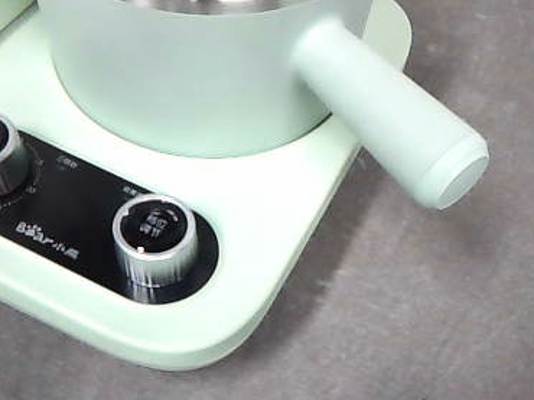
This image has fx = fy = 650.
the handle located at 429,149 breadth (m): 0.03
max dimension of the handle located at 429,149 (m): 0.09
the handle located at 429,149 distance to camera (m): 0.23
